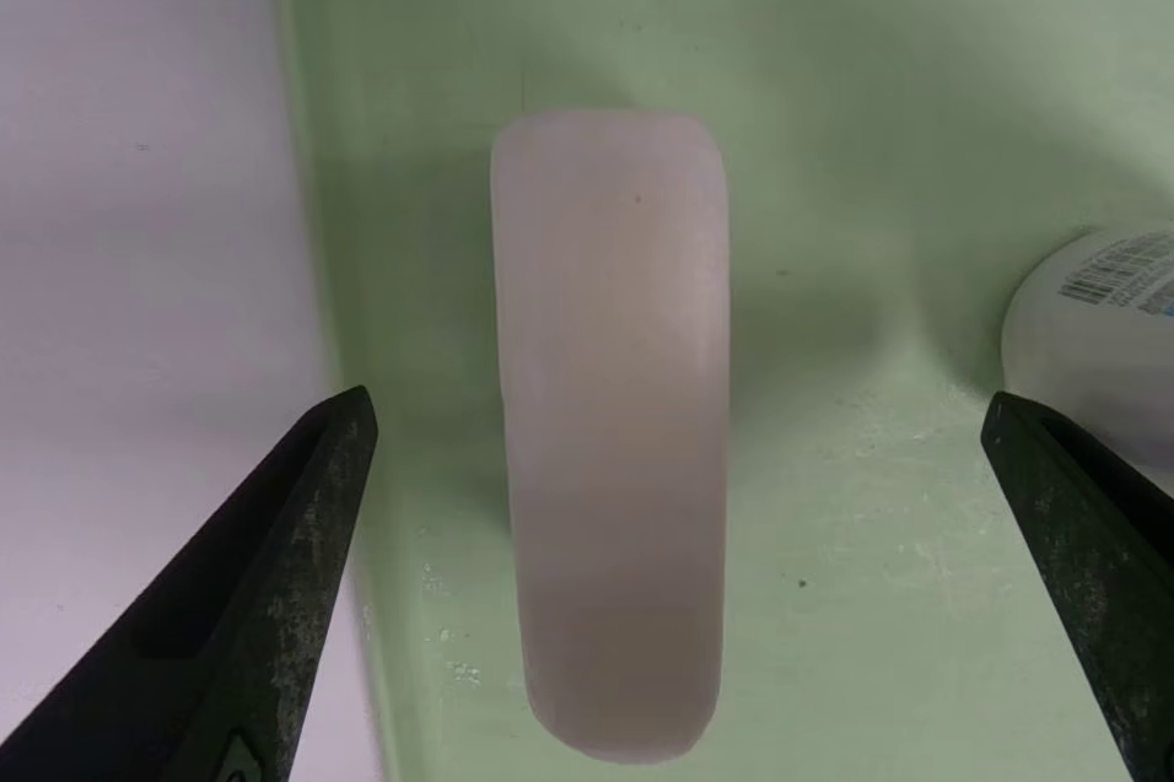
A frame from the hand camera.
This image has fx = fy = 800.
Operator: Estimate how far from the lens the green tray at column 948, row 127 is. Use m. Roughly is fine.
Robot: 0.14 m
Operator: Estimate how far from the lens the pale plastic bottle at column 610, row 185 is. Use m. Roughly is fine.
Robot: 0.09 m
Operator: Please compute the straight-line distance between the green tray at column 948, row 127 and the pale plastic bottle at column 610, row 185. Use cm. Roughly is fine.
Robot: 8 cm
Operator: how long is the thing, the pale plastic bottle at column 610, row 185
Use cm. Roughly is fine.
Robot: 9 cm
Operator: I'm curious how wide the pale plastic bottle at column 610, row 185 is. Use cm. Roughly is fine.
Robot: 3 cm
